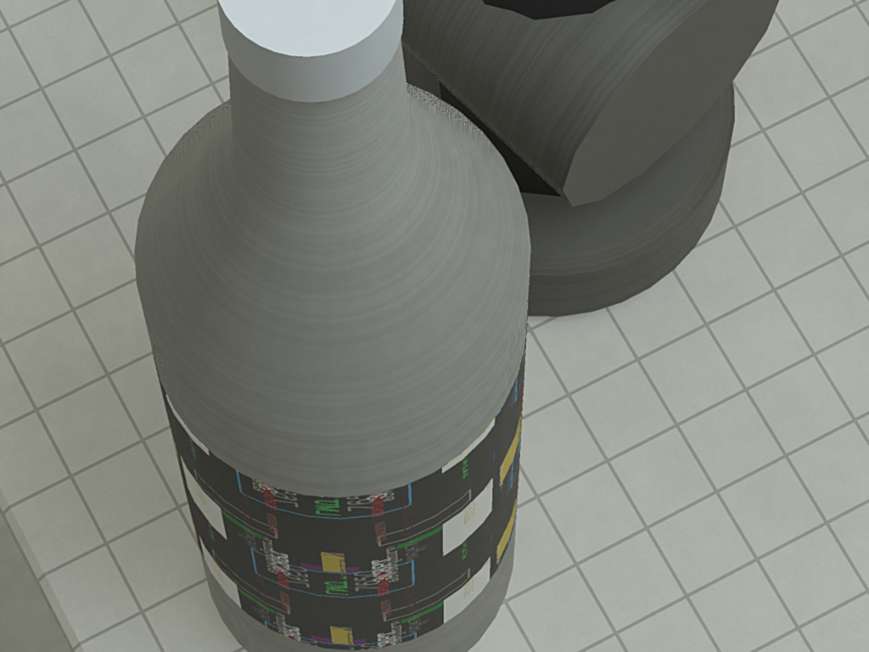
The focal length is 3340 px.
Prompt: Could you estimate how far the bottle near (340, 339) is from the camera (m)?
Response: 0.608 m.

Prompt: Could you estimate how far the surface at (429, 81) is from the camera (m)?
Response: 0.820 m.

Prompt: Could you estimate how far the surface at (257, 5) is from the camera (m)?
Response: 0.531 m.

